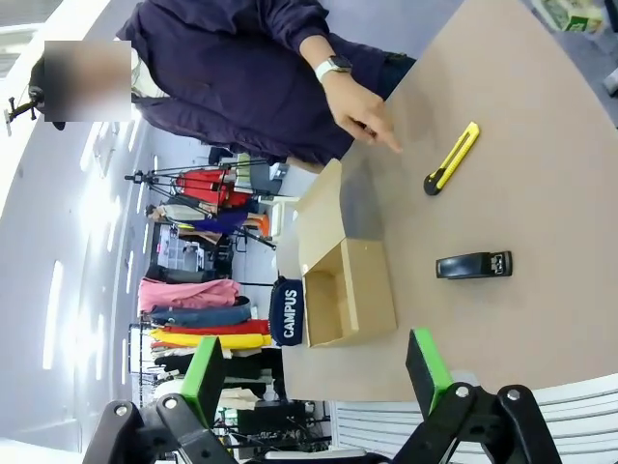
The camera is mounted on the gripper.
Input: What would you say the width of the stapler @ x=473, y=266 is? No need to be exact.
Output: I'd put it at 0.03 meters.
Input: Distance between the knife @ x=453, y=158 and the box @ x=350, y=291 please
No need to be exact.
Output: Straight line: 0.29 meters.
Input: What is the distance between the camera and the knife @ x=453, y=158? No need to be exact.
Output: 0.51 meters from the camera.
